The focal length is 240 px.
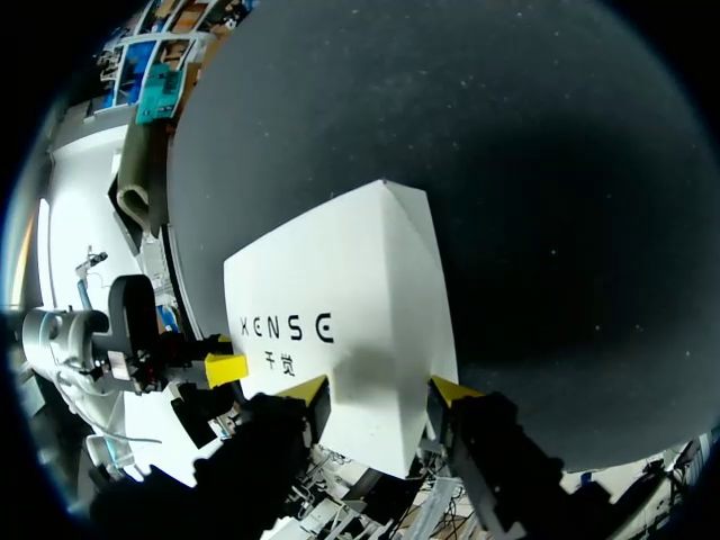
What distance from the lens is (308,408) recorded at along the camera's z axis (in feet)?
0.265

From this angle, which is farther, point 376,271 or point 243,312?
point 243,312

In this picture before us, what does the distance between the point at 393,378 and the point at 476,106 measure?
0.144 metres

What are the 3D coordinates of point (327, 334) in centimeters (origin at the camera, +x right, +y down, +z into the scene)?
(-2.4, 2.5, 11.9)

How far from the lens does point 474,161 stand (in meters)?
0.102

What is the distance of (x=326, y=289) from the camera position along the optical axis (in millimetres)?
116

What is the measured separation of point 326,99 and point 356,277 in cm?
14.2

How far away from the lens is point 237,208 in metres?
0.235

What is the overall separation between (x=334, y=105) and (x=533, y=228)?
154 mm

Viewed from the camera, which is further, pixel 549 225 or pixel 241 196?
pixel 241 196

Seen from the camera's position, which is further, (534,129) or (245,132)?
(245,132)

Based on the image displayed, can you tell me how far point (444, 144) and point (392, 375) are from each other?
12.0 cm

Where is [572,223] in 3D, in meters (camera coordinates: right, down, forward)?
(0.097, -0.031, 0.083)

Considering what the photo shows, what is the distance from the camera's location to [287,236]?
0.130 m

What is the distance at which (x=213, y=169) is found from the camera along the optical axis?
25.8cm

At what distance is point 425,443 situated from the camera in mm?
180

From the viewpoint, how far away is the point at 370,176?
0.136 metres

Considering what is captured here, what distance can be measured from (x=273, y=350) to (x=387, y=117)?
0.587ft

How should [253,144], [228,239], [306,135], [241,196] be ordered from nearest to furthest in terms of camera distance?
[306,135] → [253,144] → [241,196] → [228,239]

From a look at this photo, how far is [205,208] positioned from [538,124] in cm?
43.2

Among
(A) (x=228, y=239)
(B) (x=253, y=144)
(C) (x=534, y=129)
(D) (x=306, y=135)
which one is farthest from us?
(A) (x=228, y=239)

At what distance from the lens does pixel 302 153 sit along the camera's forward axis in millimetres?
160

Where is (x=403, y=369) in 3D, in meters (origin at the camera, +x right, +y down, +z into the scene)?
(0.013, 0.037, 0.100)
